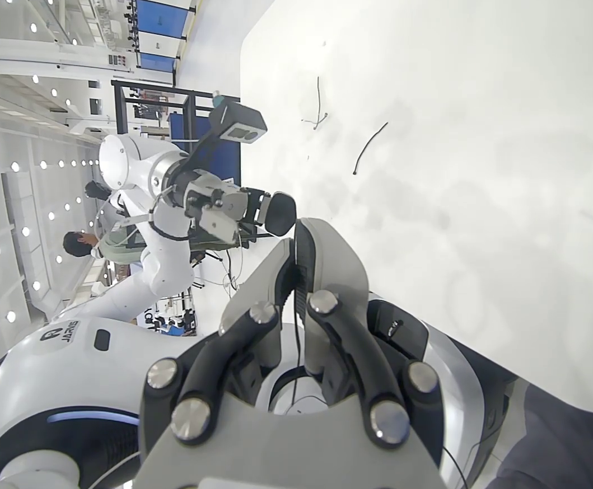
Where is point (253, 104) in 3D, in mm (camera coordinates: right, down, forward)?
(-121, -419, 789)

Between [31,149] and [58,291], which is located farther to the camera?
[58,291]

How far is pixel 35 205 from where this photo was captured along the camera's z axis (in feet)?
15.730

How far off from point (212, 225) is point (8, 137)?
6526 millimetres

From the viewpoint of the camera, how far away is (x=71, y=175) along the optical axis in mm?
5252

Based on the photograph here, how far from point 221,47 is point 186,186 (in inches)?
141.43

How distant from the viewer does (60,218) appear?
518.2 centimetres

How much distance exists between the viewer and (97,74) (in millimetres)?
4022

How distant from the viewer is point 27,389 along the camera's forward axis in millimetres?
341

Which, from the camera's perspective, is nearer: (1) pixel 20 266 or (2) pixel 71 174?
(1) pixel 20 266

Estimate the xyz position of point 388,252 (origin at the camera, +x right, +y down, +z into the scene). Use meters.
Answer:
(0.135, 0.011, 0.390)

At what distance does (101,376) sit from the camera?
1.295 ft

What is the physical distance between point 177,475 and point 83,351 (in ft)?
1.621

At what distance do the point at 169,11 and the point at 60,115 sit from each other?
10.857 feet

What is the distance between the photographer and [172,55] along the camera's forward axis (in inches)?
184.83

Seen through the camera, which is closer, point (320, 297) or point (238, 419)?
point (238, 419)

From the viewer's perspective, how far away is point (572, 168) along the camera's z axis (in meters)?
0.213

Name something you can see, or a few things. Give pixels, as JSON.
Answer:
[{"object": "thin dark zip tie", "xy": [366, 145]}, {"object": "paler thin strand", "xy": [318, 106]}]
